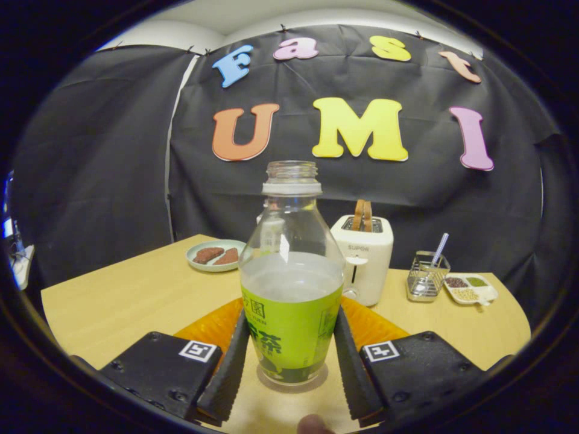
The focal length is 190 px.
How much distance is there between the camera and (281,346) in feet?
0.32

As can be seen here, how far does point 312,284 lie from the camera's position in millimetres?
94

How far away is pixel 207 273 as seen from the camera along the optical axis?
50.5 cm

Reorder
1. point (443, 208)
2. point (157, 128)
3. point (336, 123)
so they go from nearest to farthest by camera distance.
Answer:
point (443, 208) → point (336, 123) → point (157, 128)

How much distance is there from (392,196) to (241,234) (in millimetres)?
601

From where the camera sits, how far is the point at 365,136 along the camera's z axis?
0.57 metres

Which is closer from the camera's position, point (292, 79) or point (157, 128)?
point (292, 79)

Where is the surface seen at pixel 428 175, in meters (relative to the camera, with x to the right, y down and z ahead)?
(0.453, -0.161, 0.502)

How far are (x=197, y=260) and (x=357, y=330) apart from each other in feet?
1.86

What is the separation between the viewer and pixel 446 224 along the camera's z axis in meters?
0.50

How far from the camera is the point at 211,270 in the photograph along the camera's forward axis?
508mm

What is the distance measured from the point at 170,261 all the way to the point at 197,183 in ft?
1.39

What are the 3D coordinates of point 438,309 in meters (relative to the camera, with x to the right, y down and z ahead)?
(0.335, 0.237, 0.285)

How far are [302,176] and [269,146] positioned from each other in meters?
0.66

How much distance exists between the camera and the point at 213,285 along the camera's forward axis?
0.45 meters

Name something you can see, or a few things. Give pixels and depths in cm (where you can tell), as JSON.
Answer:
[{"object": "orange ribbed coaster", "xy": [210, 328], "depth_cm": 9.1}, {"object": "wooden table", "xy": [126, 301]}, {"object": "straw", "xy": [439, 249], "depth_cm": 36.2}, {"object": "small divided dish", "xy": [470, 288]}, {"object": "white toaster", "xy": [364, 259], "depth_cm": 33.6}]

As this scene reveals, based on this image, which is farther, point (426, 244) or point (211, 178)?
point (211, 178)

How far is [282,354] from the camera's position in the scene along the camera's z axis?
0.10 meters
